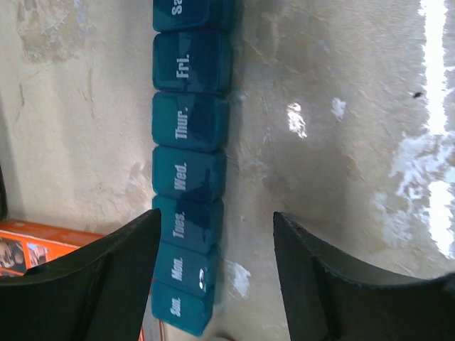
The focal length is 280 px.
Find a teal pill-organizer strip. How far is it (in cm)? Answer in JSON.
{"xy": [188, 121], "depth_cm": 14.2}
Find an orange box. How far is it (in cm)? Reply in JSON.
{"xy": [29, 244], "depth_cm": 22.0}
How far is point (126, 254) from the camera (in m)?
0.10
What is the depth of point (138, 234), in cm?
11.1
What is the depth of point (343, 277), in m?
0.07
